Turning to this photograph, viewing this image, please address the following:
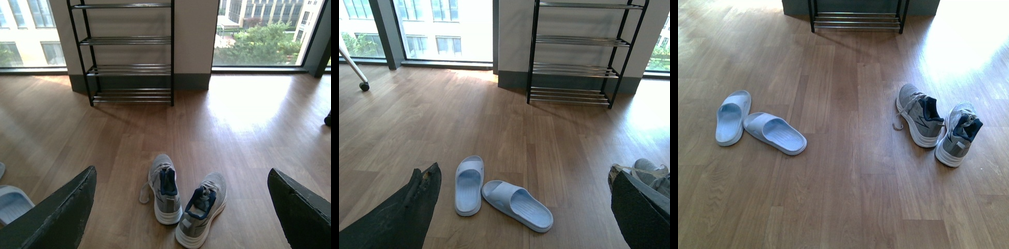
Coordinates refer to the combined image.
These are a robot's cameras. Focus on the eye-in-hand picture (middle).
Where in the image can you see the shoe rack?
(571, 39)

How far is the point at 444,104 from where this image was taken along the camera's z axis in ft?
3.940

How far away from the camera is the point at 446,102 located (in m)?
1.220

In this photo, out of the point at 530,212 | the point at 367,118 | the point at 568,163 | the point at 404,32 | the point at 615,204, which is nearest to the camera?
the point at 615,204

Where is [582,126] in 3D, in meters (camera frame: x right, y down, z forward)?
(0.384, -0.003, 1.011)

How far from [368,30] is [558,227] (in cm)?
198.0

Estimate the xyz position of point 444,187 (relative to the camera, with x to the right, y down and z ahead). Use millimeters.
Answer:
(-203, 204, 701)

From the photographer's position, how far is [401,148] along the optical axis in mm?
869

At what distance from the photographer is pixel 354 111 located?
1.134 metres

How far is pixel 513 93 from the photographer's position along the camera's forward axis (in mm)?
1328

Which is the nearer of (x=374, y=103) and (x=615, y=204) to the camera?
(x=615, y=204)

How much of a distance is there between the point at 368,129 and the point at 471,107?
0.520 meters

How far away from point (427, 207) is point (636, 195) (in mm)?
84

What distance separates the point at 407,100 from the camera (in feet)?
4.112

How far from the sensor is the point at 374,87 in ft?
4.606

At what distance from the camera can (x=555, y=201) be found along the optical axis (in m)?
0.671

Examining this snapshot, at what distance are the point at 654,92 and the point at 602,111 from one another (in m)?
0.514

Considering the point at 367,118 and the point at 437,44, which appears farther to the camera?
the point at 437,44
